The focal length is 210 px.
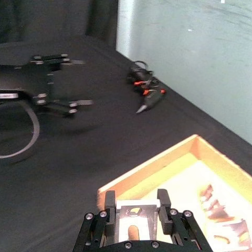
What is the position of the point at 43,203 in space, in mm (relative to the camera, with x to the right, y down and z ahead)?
(-111, 104, 272)

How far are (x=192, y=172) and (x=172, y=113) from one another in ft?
0.521

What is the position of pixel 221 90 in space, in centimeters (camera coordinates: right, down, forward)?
(33.2, -12.3, 72.2)

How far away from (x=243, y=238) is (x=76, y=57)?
0.561 m

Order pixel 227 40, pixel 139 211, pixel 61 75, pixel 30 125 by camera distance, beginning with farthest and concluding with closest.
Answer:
pixel 227 40, pixel 61 75, pixel 30 125, pixel 139 211

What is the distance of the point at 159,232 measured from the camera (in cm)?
26.7

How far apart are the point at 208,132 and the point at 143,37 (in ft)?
2.174

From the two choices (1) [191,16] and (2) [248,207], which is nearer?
(2) [248,207]

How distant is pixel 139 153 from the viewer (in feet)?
1.194

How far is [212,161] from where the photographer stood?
1.153 ft

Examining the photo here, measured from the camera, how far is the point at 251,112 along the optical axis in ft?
2.188

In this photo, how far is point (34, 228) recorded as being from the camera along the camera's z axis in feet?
0.817

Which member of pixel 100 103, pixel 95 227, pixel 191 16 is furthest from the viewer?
pixel 191 16

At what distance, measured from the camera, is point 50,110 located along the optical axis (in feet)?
0.905

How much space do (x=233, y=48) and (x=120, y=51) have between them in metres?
0.568

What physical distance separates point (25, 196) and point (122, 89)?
325mm

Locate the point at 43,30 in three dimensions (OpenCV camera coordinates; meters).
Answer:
(-0.290, -0.338, 0.717)

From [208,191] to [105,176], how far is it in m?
0.152

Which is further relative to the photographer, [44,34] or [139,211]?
[44,34]

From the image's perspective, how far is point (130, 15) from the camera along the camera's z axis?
0.954 meters

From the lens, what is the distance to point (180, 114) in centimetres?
46.7

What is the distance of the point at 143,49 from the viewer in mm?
965

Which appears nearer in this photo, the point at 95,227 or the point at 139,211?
the point at 95,227
